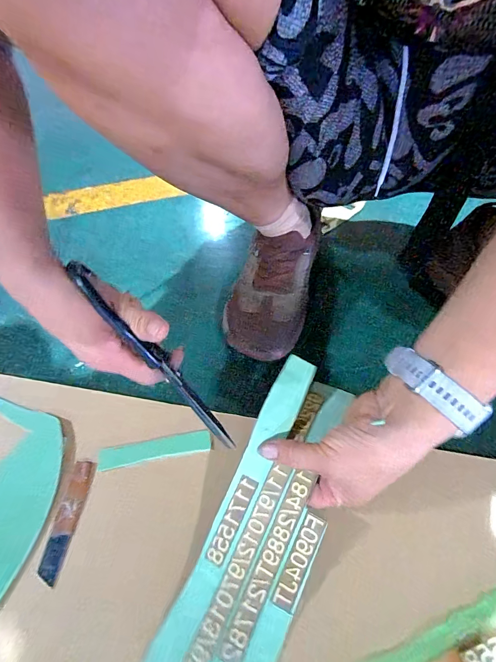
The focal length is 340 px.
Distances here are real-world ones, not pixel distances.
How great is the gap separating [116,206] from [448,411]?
654mm

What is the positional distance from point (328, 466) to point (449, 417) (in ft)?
0.28

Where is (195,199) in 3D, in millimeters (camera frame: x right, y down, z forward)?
(-99, -250, 639)

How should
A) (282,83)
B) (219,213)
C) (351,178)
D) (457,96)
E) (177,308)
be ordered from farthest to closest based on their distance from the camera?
(219,213) > (177,308) > (351,178) > (457,96) > (282,83)

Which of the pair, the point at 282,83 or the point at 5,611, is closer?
the point at 282,83

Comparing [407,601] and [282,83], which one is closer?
[282,83]

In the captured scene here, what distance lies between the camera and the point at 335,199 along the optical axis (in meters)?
0.37

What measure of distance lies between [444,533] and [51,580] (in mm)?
318

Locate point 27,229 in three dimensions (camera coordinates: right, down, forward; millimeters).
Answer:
(-175, -80, 266)

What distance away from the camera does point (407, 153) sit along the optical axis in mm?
336

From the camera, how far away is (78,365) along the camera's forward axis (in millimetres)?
405

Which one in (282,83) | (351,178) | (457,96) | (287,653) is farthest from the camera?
(351,178)

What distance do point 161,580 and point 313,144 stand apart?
0.37 metres

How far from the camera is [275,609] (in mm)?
242

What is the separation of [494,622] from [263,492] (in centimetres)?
18.3

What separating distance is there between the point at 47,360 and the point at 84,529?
21.1cm

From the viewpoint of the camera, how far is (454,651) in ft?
0.76

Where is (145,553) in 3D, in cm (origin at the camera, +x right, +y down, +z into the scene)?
(-8.6, 18.6, 28.1)

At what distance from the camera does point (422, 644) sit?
0.23m

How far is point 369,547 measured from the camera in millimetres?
271

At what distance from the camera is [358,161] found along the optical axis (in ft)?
1.04

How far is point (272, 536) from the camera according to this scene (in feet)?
0.84

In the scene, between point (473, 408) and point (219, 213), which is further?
point (219, 213)
